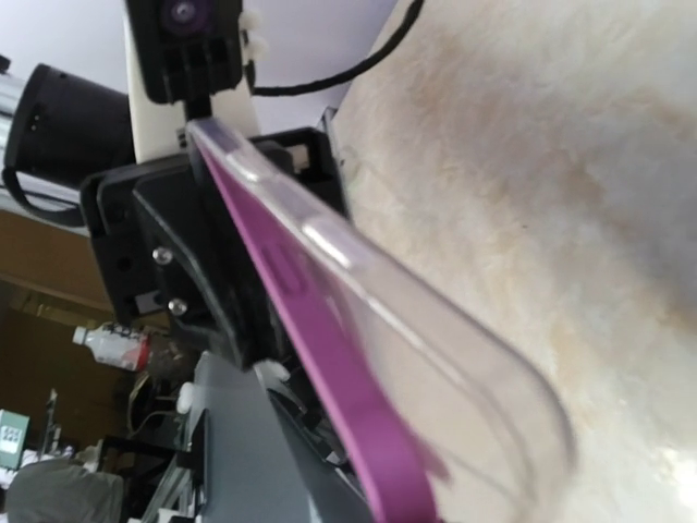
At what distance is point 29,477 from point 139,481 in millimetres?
879

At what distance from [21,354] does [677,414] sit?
5.74m

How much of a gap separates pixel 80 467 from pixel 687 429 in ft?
9.61

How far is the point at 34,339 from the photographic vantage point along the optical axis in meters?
5.00

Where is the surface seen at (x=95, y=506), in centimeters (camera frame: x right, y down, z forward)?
(-119.6, 117.9, 242.0)

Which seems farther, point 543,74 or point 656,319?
point 543,74

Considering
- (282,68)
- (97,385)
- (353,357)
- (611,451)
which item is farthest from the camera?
(97,385)

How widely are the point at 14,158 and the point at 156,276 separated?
0.11 m

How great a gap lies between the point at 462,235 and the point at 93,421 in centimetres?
544.7

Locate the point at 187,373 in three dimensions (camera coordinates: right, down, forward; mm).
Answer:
(-283, 203, 983)

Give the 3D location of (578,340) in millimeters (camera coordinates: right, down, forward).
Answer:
(105, 35, 236)

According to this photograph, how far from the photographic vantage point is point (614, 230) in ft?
0.77

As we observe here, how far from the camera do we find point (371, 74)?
1.997 feet

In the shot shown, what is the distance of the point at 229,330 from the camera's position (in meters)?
0.14

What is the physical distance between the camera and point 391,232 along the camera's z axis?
0.44 meters

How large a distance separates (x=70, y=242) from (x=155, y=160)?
1.57 meters

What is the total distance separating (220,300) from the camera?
148mm

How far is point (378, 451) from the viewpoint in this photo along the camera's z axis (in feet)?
0.20

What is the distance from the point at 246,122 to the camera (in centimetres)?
21.8

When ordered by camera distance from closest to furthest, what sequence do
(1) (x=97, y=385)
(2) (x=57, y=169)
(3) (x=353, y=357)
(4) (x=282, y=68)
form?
(3) (x=353, y=357) → (2) (x=57, y=169) → (4) (x=282, y=68) → (1) (x=97, y=385)

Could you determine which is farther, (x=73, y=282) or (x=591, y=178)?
(x=73, y=282)

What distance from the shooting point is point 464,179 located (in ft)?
1.20

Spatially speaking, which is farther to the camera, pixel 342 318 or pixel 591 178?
pixel 591 178
